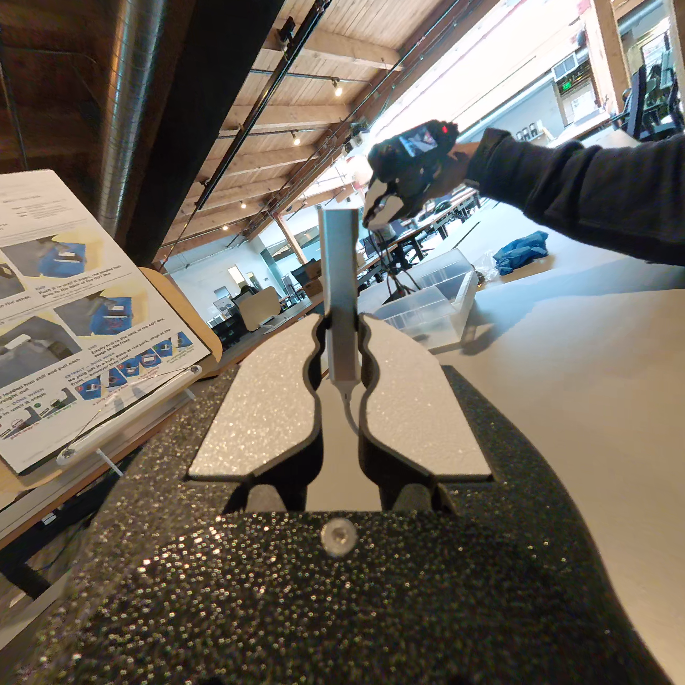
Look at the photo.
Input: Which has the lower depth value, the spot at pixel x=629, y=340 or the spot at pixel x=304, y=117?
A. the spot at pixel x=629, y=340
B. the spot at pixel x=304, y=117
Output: A.
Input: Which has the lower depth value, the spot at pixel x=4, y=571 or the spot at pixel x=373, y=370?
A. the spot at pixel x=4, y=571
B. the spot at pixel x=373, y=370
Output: B.
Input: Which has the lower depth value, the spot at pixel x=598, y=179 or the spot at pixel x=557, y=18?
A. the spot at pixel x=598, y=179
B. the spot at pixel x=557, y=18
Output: A.
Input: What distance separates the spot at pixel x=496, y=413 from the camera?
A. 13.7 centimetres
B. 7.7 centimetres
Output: B.
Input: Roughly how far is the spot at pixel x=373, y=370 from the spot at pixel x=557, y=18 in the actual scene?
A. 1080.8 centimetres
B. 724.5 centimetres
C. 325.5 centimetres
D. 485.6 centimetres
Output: B.
